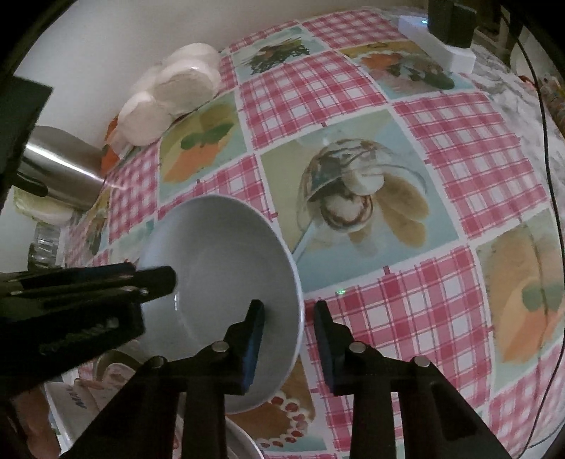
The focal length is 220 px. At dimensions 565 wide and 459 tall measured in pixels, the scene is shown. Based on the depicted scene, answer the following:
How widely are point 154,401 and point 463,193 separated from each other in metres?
0.19

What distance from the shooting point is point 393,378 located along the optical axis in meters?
0.06

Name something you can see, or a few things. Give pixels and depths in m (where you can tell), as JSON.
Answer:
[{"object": "plain white round ceramic bowl", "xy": [219, 268], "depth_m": 0.133}, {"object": "brushed-steel cylindrical vessel", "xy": [60, 166]}, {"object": "black plug", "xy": [452, 26]}]

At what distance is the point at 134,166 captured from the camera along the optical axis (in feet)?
0.78

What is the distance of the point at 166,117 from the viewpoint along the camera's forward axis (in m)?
0.21

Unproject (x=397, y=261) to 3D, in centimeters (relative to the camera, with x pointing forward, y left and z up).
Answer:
(12.0, -6.8, -0.8)

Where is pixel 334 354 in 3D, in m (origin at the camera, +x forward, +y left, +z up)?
(0.074, -0.018, -0.040)

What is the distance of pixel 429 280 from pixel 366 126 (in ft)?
0.40

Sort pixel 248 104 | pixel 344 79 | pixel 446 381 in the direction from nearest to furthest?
1. pixel 446 381
2. pixel 344 79
3. pixel 248 104

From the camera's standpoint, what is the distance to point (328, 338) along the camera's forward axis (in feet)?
0.28

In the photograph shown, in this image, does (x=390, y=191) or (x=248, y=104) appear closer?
(x=390, y=191)

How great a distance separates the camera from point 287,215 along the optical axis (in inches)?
5.88

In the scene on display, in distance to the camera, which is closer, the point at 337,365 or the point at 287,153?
the point at 337,365

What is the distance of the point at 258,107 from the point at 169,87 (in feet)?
0.37

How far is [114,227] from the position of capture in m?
0.23

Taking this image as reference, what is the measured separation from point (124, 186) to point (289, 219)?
0.27 m

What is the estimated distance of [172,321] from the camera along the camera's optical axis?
13.0 centimetres

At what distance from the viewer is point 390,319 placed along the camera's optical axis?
4.54 inches
